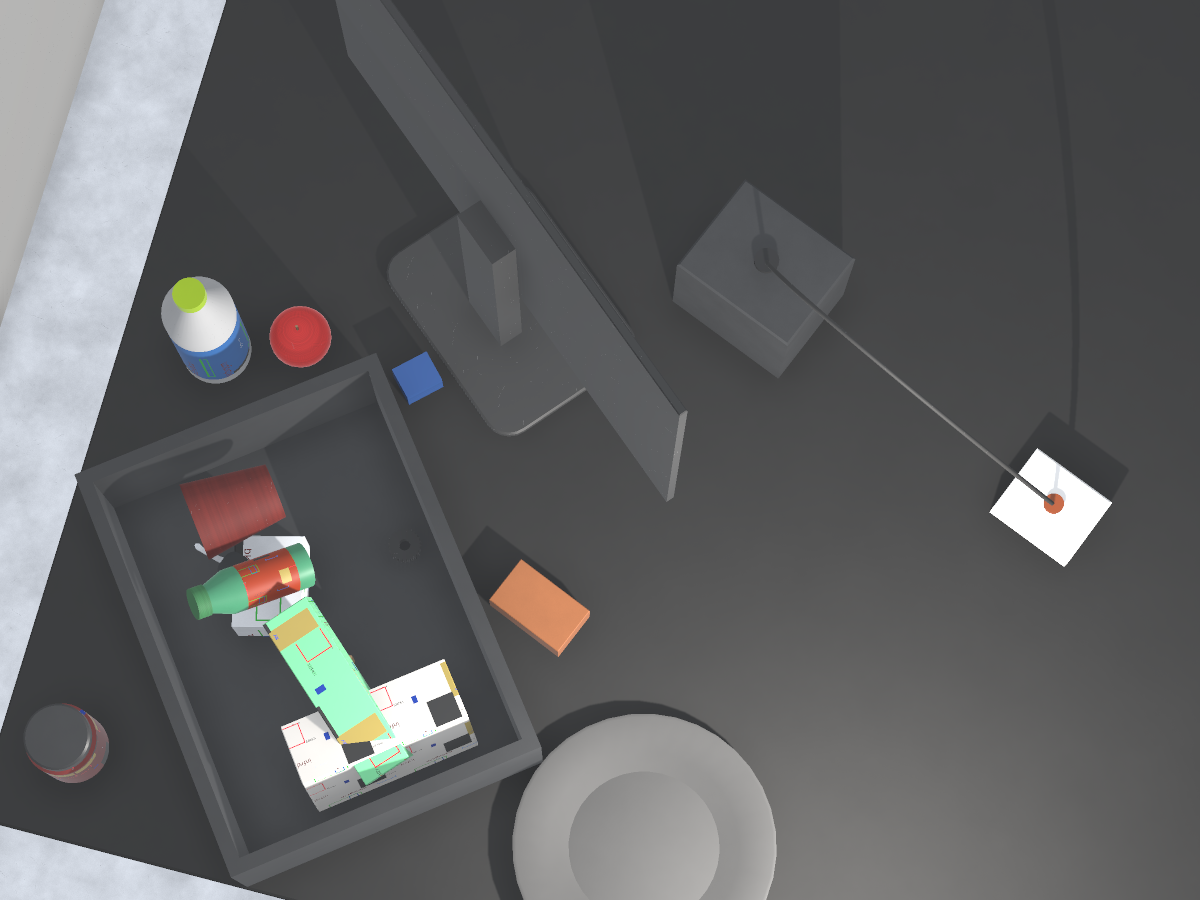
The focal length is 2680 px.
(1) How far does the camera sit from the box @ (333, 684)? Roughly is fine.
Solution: 2.4m from the camera.
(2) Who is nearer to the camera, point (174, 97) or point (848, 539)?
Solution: Point (848, 539) is nearer the lens.
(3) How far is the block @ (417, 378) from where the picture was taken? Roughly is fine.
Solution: It's roughly 2.6m from the lens.
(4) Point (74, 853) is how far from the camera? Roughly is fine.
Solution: Maybe 3.1m.
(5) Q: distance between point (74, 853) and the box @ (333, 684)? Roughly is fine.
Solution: My estimate is 0.8m.
